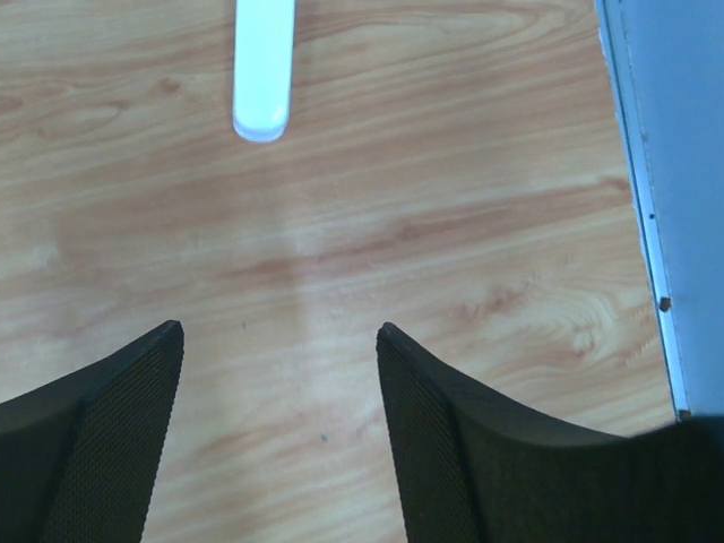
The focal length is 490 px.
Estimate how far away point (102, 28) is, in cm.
26.5
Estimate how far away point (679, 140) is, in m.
0.30
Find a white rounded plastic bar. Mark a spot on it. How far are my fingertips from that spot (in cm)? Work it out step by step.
Where the fingertips would meet: pixel (278, 332), depth: about 14.9 cm
White rounded plastic bar: pixel (270, 91), depth: about 23.6 cm
Forward = object depth - fingertip depth = 23.6 - 14.9 = 8.7 cm
Right of the fingertips: about -0.7 cm
Down from the fingertips: about -10.6 cm
Straight-line distance = sqrt(forward^2 + right^2 + down^2) = sqrt(8.7^2 + (-0.7)^2 + (-10.6)^2) = 13.7 cm
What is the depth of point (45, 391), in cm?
9.0
